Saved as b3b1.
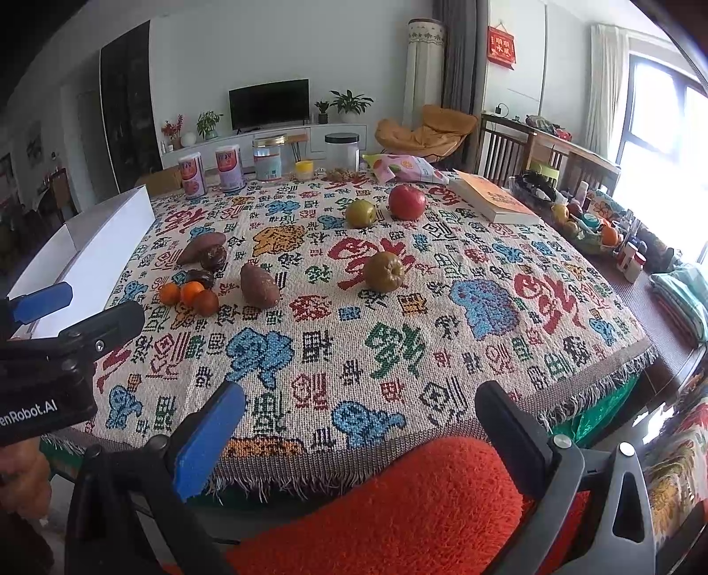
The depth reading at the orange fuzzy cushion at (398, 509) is 13 centimeters.
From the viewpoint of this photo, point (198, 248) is 36 centimeters away.
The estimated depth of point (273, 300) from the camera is 29 centimeters.
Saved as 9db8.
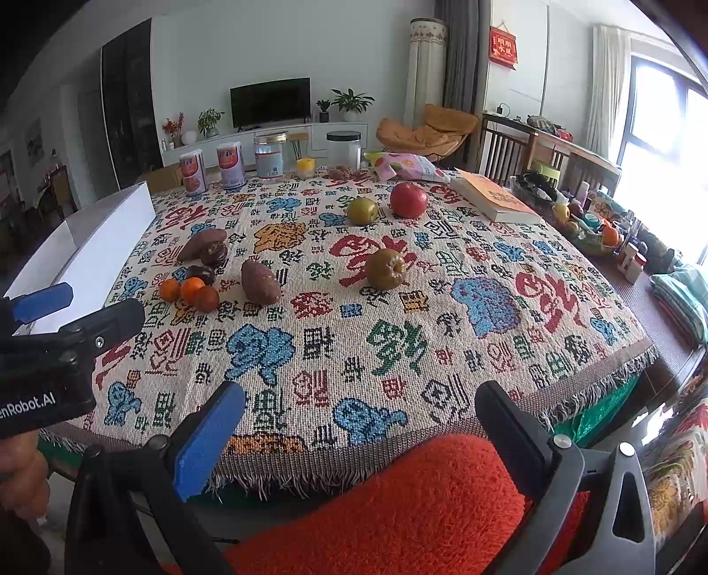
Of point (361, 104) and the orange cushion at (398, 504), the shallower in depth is the orange cushion at (398, 504).
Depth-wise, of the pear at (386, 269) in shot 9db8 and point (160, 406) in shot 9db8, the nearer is point (160, 406) in shot 9db8.
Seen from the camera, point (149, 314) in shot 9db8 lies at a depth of 29 centimeters.
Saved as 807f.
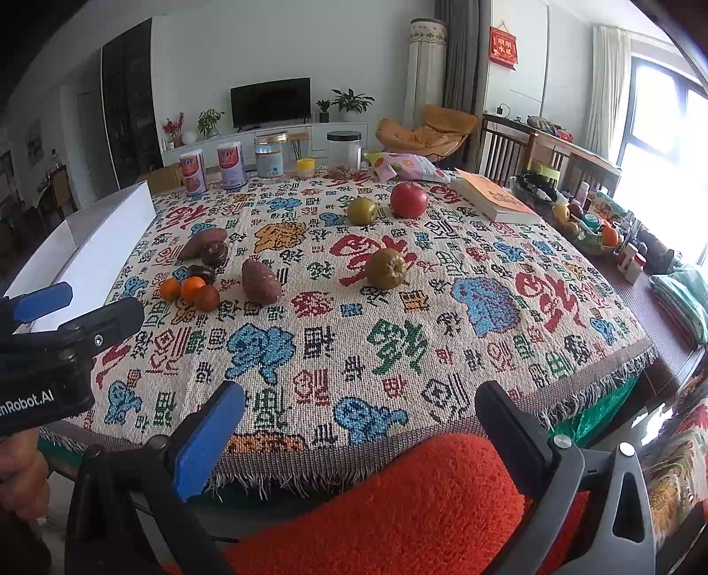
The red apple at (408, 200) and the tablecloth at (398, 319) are 25 centimeters apart.
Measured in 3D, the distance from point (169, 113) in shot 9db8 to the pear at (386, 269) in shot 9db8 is 349 centimeters.
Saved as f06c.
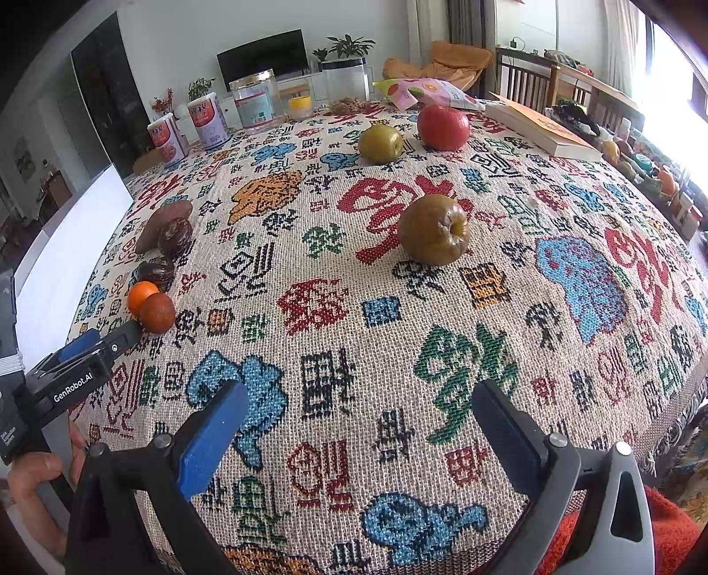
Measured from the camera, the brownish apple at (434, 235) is 16 centimeters away.
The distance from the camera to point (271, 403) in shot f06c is 14 centimeters.
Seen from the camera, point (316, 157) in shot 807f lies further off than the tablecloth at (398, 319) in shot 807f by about 232 centimeters.
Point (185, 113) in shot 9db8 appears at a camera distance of 205 centimeters.
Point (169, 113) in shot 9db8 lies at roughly 196 centimeters from the camera.
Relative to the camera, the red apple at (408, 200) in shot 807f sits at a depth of 45 centimeters.
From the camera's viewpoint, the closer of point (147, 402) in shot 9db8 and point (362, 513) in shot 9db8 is point (362, 513) in shot 9db8.
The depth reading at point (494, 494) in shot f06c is 10 centimeters.
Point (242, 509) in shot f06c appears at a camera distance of 11 centimeters.
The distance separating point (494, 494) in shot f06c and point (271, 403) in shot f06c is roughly 13 centimeters.
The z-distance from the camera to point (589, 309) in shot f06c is 15 centimeters.
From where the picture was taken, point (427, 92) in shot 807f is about 208 centimeters away.
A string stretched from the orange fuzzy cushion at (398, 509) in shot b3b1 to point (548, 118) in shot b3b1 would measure 338 centimeters.
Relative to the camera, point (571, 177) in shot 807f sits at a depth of 217 centimeters.
